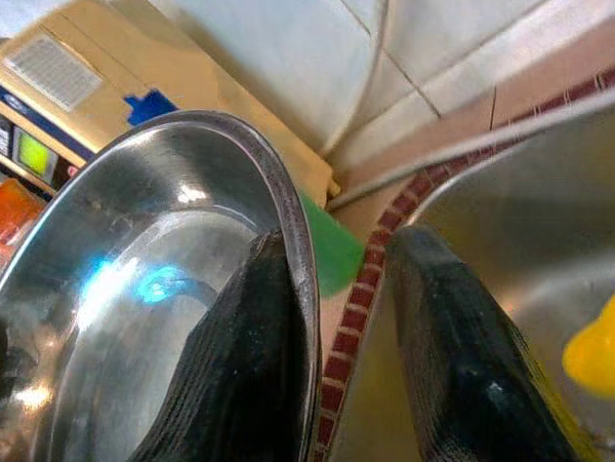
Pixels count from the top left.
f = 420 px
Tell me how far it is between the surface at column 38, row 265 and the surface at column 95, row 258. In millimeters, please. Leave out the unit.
22
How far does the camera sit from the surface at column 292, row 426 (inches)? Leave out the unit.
2.6
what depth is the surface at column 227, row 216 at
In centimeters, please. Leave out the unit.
16.4
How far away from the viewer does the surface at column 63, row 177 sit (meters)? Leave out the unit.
0.353
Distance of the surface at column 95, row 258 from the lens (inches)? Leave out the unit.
7.5
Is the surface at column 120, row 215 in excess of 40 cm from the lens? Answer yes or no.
No.
